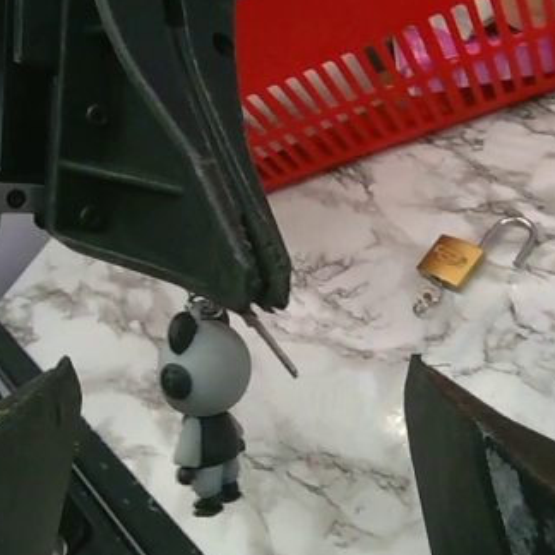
Is advancing the gripper 90 millimetres enough to take its fingertips past the brass padlock at (456, 259)? (yes/no) Answer: no
What's the sideways direction that gets the gripper clear of the brass padlock at (456, 259)? Answer: left
Which 3D move takes the brass padlock at (456, 259) to the panda charm at (204, 396), stated as camera left/right, up/down and forward/back distances? Use mm. Answer: left: 142 / down: 51 / back: 271
